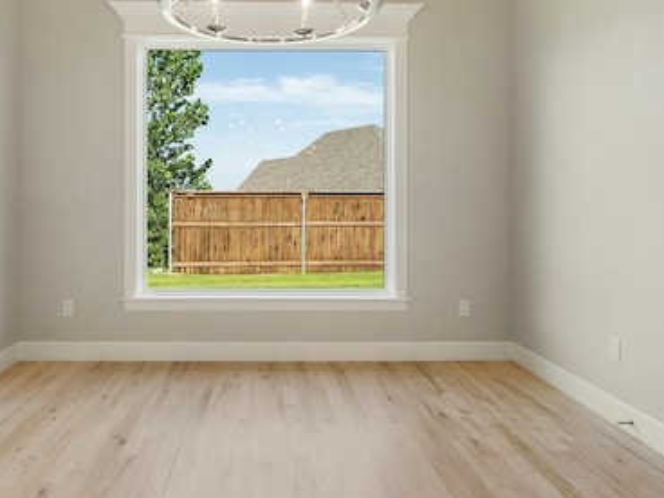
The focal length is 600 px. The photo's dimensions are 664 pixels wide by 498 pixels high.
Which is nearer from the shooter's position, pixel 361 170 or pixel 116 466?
pixel 116 466

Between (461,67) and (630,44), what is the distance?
4.49ft

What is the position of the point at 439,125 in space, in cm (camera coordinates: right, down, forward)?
(73, -86, 418)

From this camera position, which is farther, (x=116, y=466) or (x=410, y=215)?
(x=410, y=215)

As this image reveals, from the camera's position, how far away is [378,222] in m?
4.47

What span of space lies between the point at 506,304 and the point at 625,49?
6.29 ft

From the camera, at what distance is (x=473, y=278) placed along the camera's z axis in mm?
4289

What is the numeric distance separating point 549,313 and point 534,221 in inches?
22.8

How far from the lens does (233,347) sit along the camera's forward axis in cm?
414

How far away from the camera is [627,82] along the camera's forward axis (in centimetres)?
298

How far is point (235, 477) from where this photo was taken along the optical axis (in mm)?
2446

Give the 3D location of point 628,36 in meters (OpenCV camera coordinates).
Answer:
(1.41, -1.02, 2.94)

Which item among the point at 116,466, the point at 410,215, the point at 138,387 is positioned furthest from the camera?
the point at 410,215

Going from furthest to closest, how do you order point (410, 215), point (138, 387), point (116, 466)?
point (410, 215) → point (138, 387) → point (116, 466)

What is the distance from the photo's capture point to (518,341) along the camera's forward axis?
4.26m

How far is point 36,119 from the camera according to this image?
385cm

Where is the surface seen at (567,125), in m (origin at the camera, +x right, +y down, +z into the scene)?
(1.34, -0.72, 3.54)

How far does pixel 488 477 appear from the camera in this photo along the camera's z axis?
2.55 meters

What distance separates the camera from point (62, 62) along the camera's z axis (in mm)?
3839

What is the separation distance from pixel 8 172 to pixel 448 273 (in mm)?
3035

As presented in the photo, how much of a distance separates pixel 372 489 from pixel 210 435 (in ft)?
2.79

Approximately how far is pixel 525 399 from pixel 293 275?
179 cm
